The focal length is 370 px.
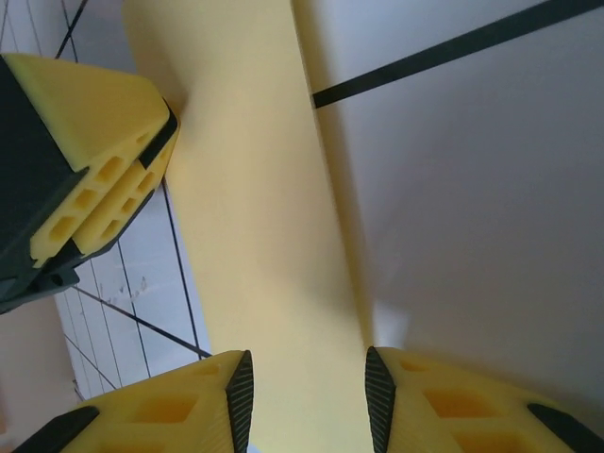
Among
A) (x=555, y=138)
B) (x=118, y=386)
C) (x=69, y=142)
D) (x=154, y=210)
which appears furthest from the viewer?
(x=118, y=386)

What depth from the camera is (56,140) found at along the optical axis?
3.72 inches

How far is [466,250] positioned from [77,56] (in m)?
0.272

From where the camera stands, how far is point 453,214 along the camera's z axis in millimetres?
79

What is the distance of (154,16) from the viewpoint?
0.154 metres

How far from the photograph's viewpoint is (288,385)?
0.458 ft

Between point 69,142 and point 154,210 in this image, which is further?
point 154,210

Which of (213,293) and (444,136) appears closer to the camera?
(444,136)

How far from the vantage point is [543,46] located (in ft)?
0.201

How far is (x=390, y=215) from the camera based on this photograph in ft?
0.297

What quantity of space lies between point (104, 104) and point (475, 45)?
9.6cm

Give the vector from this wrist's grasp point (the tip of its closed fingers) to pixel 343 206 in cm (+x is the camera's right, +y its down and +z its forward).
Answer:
(0.9, -4.1, 0.8)

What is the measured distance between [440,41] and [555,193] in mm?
36

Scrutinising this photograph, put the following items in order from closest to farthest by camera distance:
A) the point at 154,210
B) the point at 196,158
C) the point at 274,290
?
the point at 274,290 < the point at 196,158 < the point at 154,210

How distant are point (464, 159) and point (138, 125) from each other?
9.1 cm

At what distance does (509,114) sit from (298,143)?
0.186 ft

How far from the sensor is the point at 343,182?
0.326 ft

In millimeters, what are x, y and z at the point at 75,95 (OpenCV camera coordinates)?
(-61, -36, 100)

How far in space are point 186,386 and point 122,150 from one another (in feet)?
0.236

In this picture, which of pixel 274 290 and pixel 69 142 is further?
pixel 274 290

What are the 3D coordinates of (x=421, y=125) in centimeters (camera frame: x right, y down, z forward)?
(2.6, -2.2, 8.0)

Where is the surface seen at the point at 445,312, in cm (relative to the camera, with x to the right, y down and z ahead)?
(3.3, 1.9, 8.5)

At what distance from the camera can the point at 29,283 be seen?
123 millimetres

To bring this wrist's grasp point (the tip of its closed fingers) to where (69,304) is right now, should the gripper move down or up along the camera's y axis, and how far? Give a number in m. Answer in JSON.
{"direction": "down", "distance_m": 0.064}

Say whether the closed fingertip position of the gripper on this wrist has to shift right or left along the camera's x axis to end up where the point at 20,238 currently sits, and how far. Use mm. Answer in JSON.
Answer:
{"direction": "left", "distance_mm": 74}

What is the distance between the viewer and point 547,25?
0.060 m

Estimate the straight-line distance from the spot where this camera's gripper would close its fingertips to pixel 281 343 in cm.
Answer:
4.6
